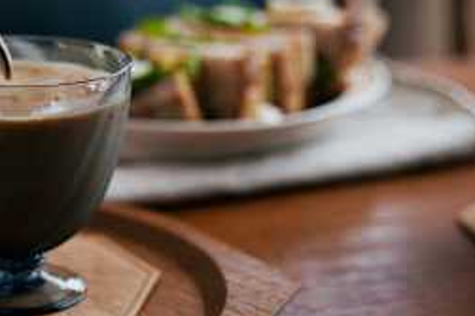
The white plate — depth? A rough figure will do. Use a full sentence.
The z-distance from the camera to the white plate is 89 centimeters.

